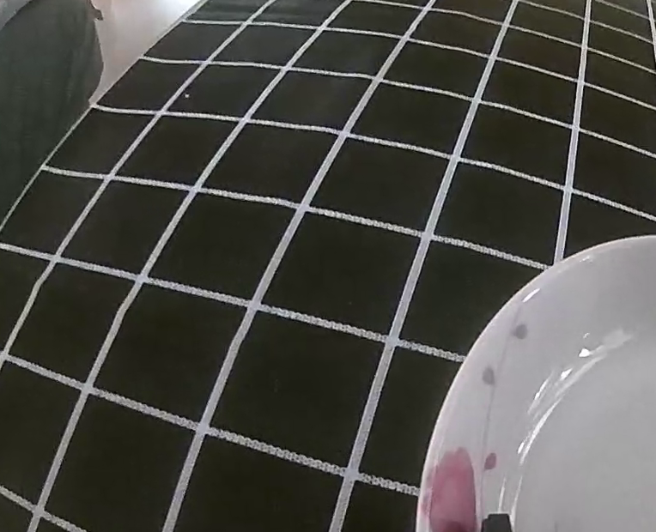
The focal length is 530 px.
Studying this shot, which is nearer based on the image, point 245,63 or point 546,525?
point 546,525

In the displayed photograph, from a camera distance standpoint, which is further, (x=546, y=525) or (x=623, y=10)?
(x=623, y=10)

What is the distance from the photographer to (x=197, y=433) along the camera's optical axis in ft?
0.54

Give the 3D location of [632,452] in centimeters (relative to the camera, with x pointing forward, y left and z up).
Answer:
(12.9, -8.9, -5.3)

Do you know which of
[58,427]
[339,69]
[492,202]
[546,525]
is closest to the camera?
[546,525]

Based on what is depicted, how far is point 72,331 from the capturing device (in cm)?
19.3

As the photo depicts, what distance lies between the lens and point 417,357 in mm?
173

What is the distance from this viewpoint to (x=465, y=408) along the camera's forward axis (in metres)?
0.12

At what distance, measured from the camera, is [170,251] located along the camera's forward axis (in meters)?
0.21

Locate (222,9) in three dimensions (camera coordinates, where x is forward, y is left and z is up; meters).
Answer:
(0.334, 0.081, 0.180)

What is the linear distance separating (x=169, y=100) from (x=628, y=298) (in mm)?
244

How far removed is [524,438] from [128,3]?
5.497 ft

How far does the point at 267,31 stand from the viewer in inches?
12.12

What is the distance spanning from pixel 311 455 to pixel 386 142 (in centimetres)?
14.3

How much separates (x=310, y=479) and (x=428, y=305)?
0.240 ft

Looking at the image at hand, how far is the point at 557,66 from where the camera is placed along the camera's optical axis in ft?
0.90

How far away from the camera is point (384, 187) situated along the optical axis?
0.22 m

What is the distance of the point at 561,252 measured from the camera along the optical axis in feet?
0.64

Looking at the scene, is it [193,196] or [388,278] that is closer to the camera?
[388,278]

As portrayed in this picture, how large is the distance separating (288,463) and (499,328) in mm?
78

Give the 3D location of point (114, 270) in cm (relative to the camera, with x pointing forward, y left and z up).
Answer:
(20.8, 8.9, 0.2)

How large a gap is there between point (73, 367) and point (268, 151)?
0.12 meters

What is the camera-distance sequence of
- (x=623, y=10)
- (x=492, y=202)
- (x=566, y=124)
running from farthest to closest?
(x=623, y=10)
(x=566, y=124)
(x=492, y=202)
